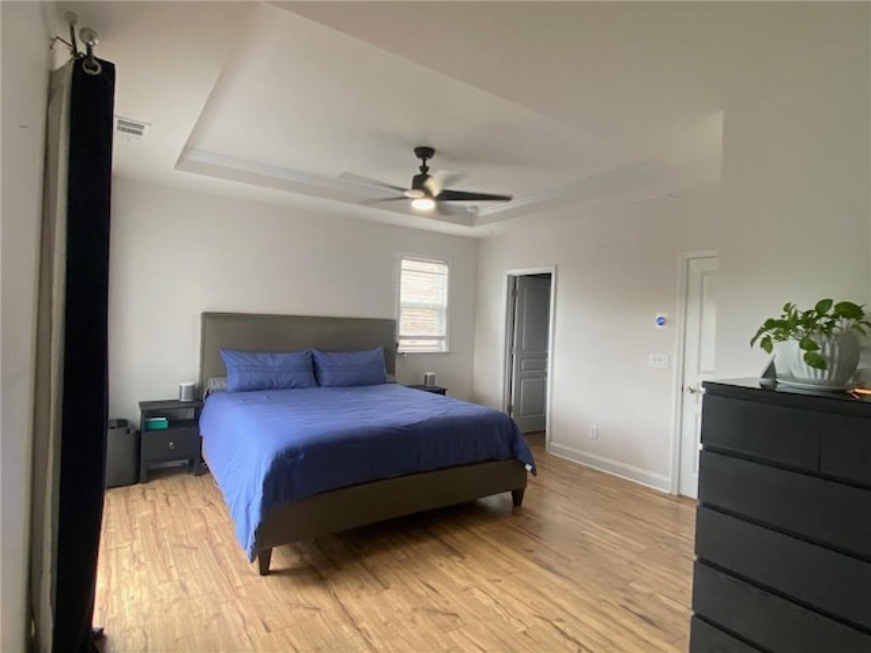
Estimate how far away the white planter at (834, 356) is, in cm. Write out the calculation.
Endpoints: (773, 364), (859, 359)
Physical size: about 29.8 cm
Apparent size = sqrt((859 - 773)^2 + (364 - 359)^2) = 86 px
Focal length: about 470 px
Depth = focal length * physical size / apparent size = 470 * 29.8 / 86 = 162.9 cm
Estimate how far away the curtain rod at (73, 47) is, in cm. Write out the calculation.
Endpoints: (52, 36), (100, 73)
Physical size: about 23.1 cm
Apparent size = sqrt((100 - 52)^2 + (73 - 36)^2) = 61 px
Depth = focal length * physical size / apparent size = 470 * 23.1 / 61 = 178.0 cm
